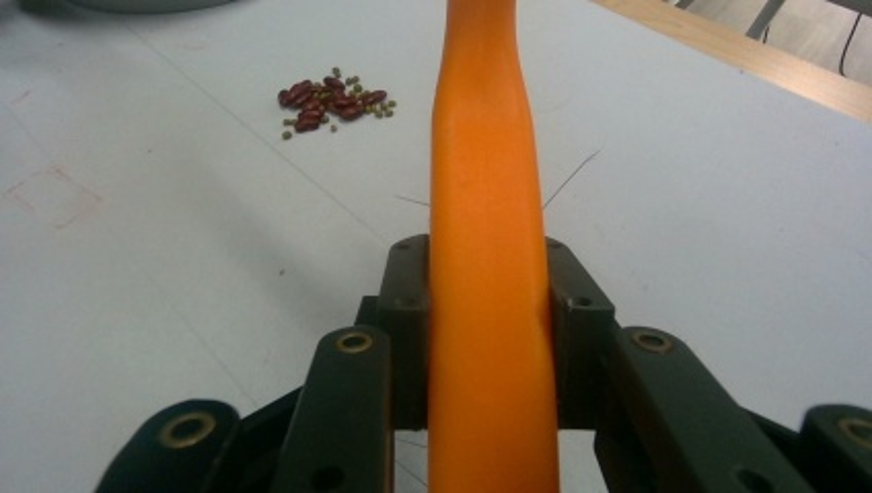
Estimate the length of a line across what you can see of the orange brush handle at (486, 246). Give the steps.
True span ≈ 2.2 cm
Opposite edges: (433, 248), (544, 245)
Span in pixels = √((544 − 433)² + (248 − 245)²) = 111 px
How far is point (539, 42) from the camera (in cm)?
34.0
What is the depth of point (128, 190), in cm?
23.5
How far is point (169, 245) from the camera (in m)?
0.218
